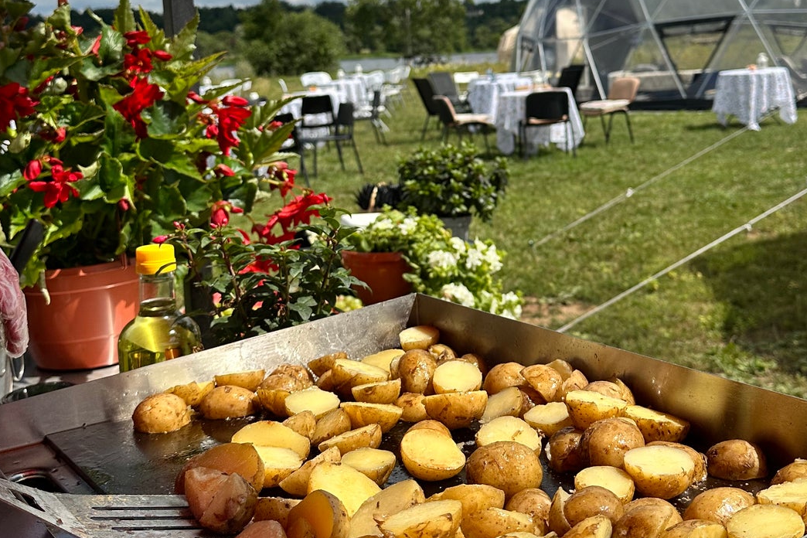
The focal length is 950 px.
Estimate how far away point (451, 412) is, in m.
1.174
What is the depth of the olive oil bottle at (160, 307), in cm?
154.7
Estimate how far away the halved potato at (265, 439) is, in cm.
110.3
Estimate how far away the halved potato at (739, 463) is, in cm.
98.4
